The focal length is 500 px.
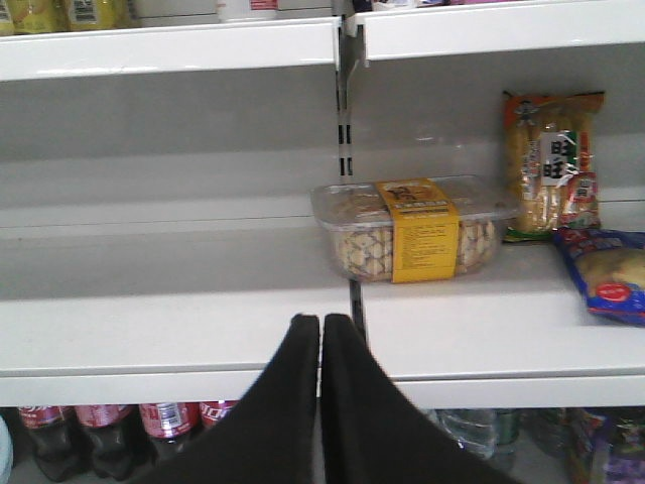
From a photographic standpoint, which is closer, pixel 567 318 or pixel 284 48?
pixel 284 48

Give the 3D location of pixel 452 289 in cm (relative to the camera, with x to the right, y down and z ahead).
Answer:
(15.2, 7.2, 57.7)

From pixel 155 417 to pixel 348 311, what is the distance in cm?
31.4

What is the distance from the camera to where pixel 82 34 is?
359 millimetres

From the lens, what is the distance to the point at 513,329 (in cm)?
49.8

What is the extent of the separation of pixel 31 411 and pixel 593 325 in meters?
0.707

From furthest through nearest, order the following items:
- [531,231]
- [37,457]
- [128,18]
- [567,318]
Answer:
[37,457], [531,231], [128,18], [567,318]

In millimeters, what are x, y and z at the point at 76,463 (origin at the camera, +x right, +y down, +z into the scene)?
(-359, 347, 736)

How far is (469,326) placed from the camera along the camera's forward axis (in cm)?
50.9

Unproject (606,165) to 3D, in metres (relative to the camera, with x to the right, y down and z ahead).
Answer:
(0.416, -0.090, 0.727)

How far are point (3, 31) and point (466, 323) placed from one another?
545mm

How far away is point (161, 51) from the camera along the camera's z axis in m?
0.359

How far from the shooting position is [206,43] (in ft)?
1.169

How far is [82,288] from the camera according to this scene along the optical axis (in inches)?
25.14

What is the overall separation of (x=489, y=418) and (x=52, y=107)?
72.8 cm

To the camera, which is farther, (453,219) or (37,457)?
(37,457)

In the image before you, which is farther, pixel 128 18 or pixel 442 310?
pixel 128 18

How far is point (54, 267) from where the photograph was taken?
69.8cm

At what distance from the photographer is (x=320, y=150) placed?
0.736 m

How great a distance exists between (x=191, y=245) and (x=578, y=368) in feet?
1.719

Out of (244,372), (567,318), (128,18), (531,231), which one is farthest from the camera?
(531,231)

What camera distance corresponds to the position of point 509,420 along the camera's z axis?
2.171 ft

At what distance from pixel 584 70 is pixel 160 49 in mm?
578
